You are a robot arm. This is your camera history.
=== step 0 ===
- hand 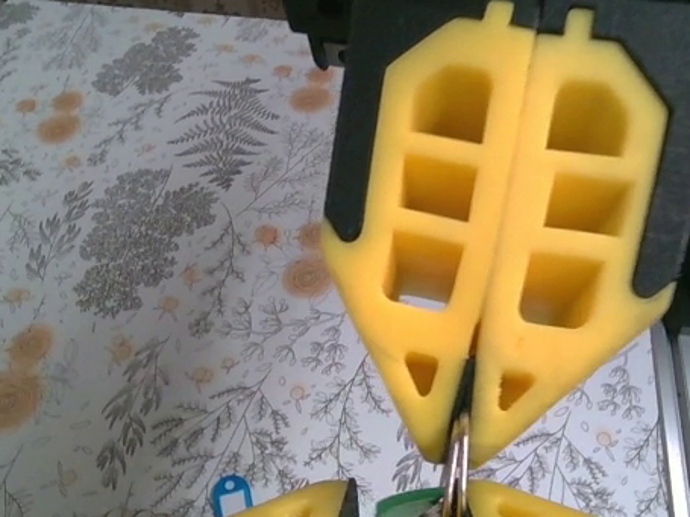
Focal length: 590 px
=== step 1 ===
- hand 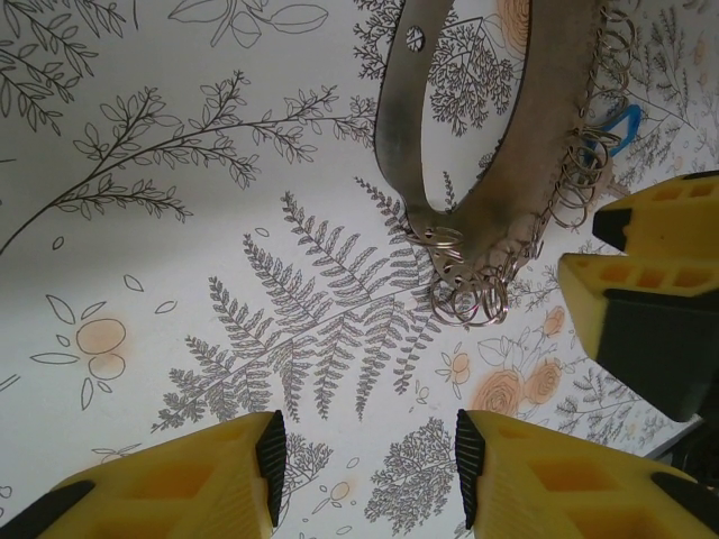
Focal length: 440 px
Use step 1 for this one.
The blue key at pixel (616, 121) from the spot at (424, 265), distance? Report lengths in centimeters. approximately 14.2 centimetres
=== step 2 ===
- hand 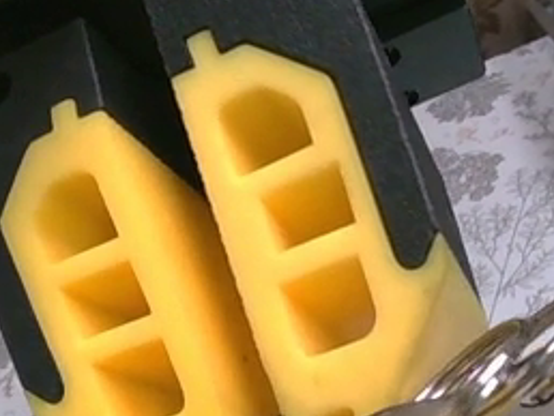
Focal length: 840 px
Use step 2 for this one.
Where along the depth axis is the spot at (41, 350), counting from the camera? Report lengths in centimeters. approximately 10.9 centimetres
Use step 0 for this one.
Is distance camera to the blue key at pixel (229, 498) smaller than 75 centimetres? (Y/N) Y
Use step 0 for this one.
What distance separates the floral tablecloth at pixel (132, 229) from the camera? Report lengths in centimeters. approximately 49.9 centimetres
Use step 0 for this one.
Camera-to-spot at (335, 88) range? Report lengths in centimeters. approximately 60.2 centimetres
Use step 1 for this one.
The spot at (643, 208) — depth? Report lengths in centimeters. approximately 18.1 centimetres
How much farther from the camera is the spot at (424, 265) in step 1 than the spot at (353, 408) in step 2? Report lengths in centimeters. 9.1 centimetres
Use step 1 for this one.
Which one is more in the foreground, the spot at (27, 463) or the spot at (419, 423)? the spot at (27, 463)
